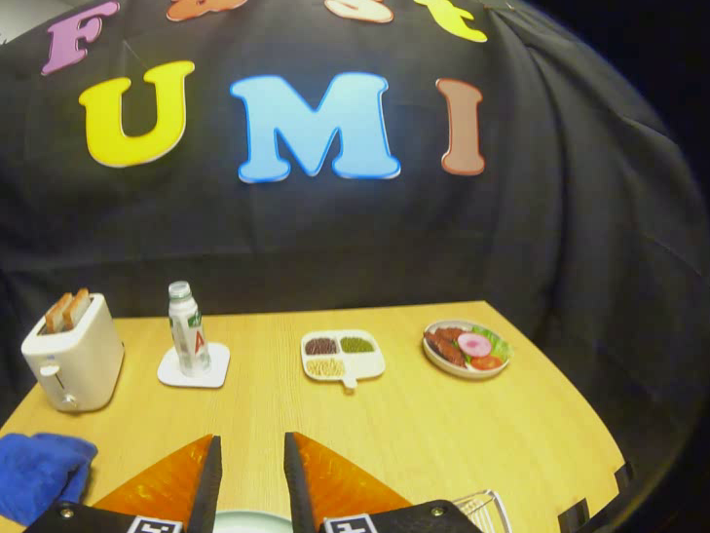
Prompt: Compute the depth of the spot at x=258, y=201 in camera coordinates. In mm, please. Number only.
Response: 599

Prompt: What's the length of the vector from the spot at x=323, y=374 to the spot at x=458, y=155? In mm, please. Number only.
Response: 650

Prompt: Is the spot at x=102, y=195 nearer to the camera than the spot at x=439, y=170, or the other way round?
Response: spot at x=102, y=195

Prompt: what's the real distance the spot at x=74, y=355 to the spot at x=258, y=201
In mm, please. Number only.
Response: 465

